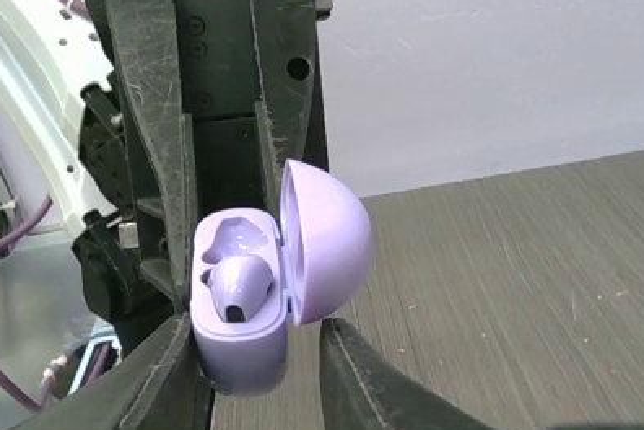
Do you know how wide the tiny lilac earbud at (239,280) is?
1.4 centimetres
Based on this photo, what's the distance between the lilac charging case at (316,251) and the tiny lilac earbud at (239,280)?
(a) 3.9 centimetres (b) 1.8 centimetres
(b)
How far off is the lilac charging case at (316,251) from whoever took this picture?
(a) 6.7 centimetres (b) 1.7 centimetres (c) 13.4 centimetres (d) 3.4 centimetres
(c)
